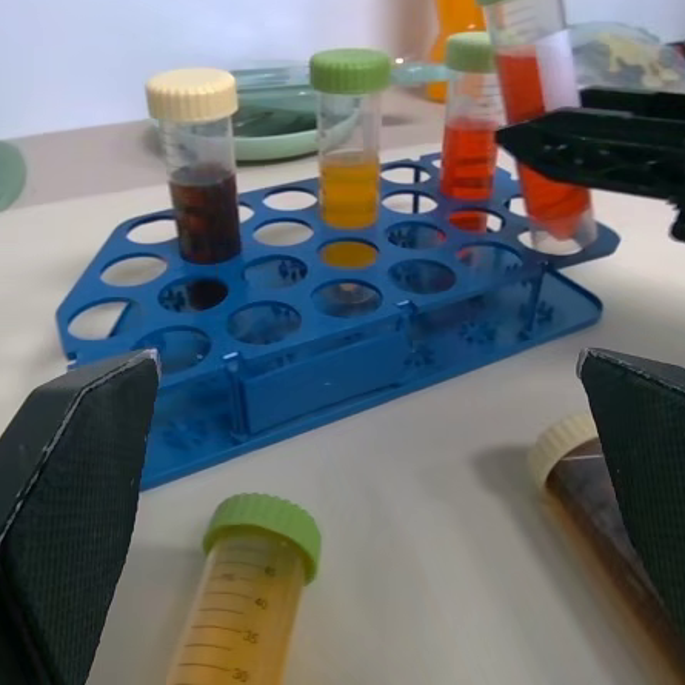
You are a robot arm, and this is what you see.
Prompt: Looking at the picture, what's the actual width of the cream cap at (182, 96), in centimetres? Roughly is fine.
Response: I'd say 3 cm.

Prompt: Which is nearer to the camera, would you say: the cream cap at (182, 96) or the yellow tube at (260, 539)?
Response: The closer one is the yellow tube.

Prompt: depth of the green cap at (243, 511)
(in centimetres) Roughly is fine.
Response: 17 cm.

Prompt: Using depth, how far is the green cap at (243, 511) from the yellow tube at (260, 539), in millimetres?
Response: They're about 9 mm apart.

